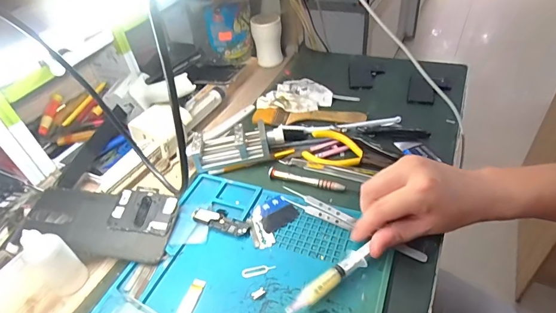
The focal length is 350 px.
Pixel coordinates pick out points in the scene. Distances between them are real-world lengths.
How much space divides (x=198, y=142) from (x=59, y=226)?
0.18 meters

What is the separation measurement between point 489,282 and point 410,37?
1738 mm

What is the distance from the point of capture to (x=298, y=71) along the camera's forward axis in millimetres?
622

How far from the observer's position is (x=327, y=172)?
0.44 meters

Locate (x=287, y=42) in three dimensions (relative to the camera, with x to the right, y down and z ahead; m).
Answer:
(0.018, -0.220, 0.678)

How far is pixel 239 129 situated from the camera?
46.9cm

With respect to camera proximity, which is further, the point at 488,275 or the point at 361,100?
the point at 488,275

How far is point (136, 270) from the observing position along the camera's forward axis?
1.182ft

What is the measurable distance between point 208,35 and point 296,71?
16.5 centimetres

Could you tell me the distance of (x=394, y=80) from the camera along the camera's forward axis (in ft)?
1.89

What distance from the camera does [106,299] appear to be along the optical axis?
1.109 ft

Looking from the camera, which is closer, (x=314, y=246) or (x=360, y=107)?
(x=314, y=246)

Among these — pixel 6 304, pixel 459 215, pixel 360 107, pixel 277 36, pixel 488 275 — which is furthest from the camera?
pixel 488 275

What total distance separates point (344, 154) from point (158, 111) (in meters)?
0.27

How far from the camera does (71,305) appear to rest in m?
0.35

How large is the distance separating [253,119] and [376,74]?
0.736ft

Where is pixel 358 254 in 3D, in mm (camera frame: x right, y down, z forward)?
(74, 91, 327)

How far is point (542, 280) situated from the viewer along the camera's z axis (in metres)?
1.03

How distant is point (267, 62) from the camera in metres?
0.66

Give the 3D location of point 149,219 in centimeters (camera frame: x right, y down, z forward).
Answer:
(-14.2, 7.0, 39.0)

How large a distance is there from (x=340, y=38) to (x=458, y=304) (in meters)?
1.05

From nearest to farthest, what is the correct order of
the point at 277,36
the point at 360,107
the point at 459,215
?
the point at 459,215 → the point at 360,107 → the point at 277,36

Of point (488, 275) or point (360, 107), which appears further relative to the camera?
point (488, 275)
